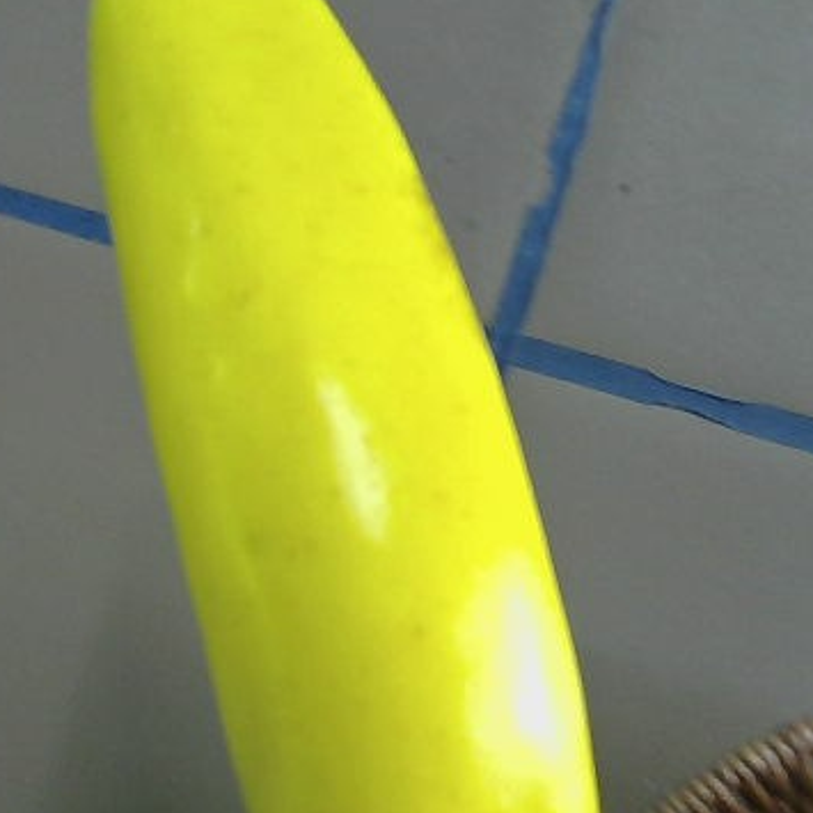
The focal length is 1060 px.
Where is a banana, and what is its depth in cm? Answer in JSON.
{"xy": [362, 548], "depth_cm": 11.1}
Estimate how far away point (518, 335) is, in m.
0.330
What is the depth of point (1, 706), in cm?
35.3
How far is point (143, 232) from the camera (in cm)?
12.6
